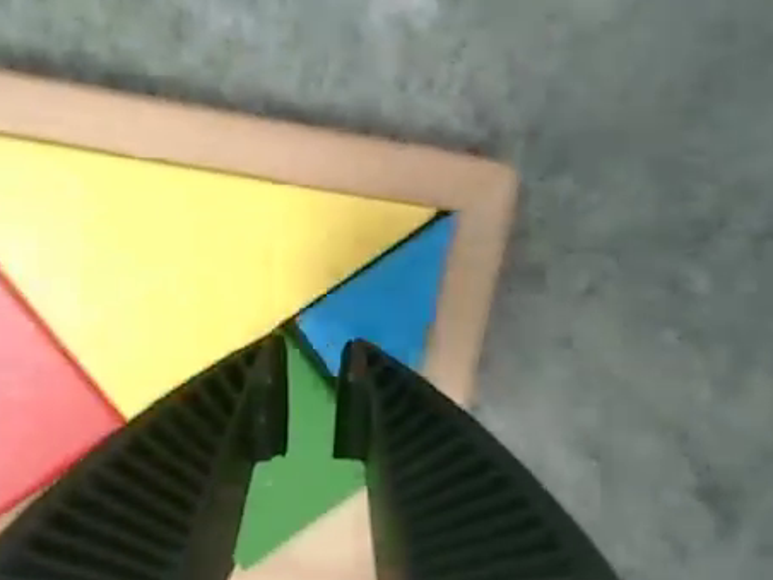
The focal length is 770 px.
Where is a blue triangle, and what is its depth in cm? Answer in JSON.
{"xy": [385, 307], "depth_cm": 14.1}
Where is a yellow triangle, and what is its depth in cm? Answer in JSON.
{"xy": [158, 266], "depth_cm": 14.0}
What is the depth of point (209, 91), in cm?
14.3
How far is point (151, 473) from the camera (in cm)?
9.5
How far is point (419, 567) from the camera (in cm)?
8.2
